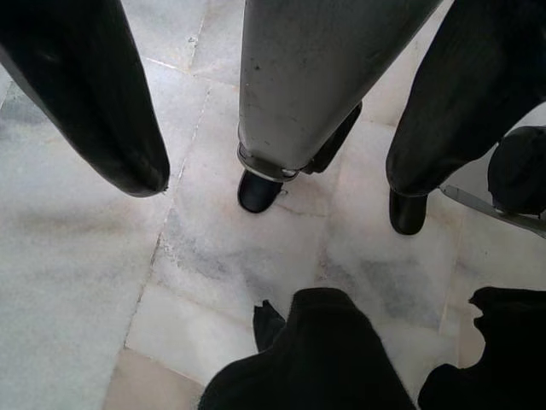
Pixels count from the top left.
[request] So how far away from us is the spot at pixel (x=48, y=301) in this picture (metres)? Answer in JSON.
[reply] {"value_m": 0.556}
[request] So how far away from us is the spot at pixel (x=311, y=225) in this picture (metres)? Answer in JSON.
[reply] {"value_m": 0.604}
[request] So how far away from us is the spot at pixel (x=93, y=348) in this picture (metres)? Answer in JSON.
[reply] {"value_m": 0.554}
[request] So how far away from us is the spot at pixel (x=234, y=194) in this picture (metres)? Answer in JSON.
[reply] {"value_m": 0.594}
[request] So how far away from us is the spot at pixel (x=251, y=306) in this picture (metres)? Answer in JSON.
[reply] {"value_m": 0.578}
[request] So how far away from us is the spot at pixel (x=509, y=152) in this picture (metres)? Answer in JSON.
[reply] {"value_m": 0.320}
